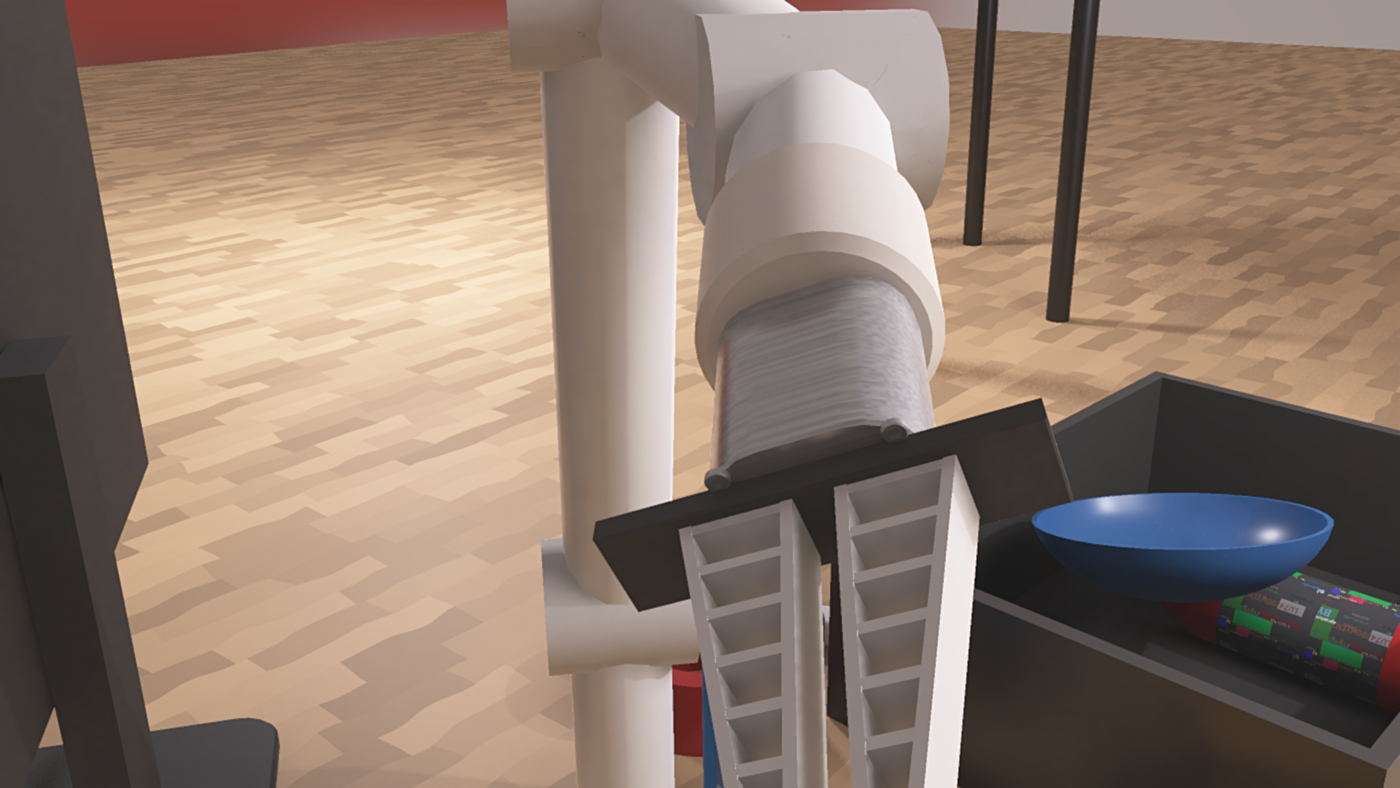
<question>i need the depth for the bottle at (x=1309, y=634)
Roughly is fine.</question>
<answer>76 cm</answer>
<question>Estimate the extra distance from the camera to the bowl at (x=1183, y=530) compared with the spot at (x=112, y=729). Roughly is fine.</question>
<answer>25 cm</answer>
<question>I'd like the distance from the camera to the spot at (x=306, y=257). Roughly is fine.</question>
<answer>184 cm</answer>
